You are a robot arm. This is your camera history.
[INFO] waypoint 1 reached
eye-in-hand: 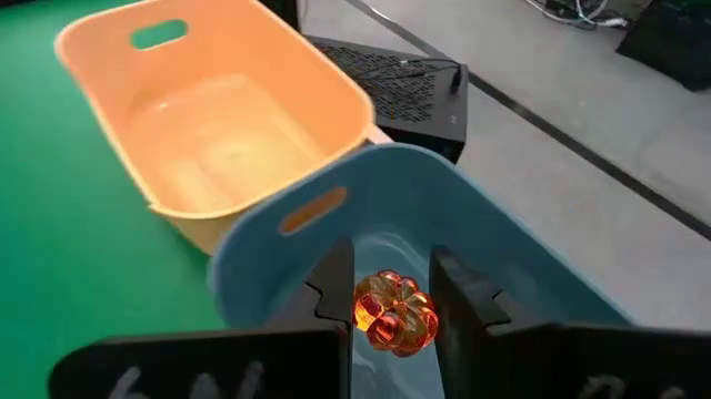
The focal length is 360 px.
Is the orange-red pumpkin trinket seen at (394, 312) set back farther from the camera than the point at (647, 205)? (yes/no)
No.
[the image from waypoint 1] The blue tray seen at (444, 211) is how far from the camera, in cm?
15.4
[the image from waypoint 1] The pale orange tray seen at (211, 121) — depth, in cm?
23.0
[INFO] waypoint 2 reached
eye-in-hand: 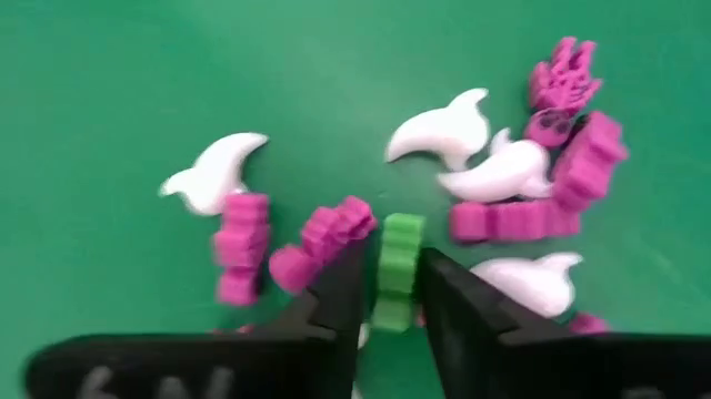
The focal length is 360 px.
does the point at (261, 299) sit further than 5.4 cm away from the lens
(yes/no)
Yes.
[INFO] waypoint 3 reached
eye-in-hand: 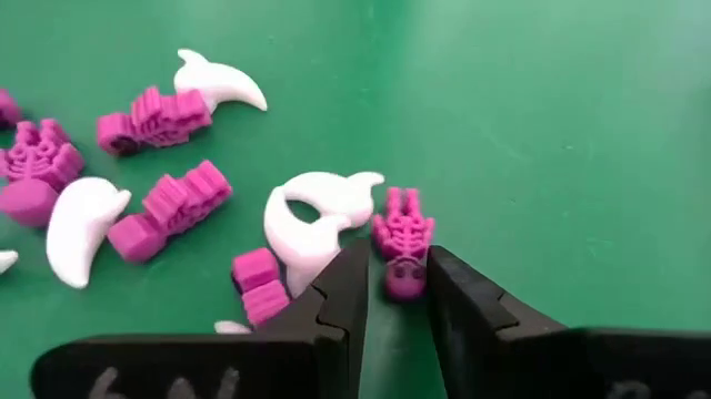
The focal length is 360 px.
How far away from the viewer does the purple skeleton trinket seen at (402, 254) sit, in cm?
10.3
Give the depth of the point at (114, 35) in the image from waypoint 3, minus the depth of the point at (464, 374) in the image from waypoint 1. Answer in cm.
6.6
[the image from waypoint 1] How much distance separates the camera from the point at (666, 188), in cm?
135.2
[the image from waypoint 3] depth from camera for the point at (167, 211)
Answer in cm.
9.4
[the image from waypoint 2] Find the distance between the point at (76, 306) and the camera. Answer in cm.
11.6
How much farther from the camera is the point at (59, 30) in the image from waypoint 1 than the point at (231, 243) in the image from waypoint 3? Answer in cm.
17.1
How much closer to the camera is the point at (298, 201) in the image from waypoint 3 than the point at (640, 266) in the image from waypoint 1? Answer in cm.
102.1
